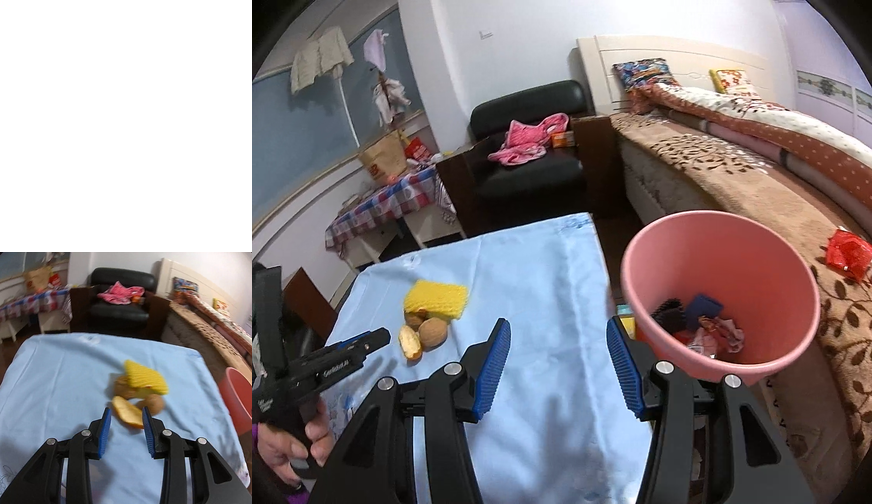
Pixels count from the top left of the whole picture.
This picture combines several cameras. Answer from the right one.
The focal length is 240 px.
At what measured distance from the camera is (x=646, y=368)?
0.078m

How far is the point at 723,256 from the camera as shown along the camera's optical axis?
0.278 m

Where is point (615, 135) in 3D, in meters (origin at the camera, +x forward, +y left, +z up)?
(0.985, -0.262, 0.599)

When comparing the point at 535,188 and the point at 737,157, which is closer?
the point at 737,157

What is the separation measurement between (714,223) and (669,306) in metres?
0.133

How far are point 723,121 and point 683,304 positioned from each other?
651 millimetres

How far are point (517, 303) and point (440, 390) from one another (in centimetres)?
21.1

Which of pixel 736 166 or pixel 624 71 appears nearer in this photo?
pixel 736 166

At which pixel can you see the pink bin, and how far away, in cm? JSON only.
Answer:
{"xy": [756, 252], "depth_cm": 23.5}

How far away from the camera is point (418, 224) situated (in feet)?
4.347

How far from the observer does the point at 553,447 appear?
14.1 cm

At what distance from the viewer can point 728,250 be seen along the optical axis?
0.884ft

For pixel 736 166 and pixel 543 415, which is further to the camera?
pixel 736 166

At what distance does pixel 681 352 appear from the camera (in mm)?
142

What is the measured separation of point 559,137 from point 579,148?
0.326 m

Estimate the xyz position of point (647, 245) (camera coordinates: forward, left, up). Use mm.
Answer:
(261, -100, 21)

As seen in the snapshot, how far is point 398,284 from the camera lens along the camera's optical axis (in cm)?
35.8

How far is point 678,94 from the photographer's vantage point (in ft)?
2.529
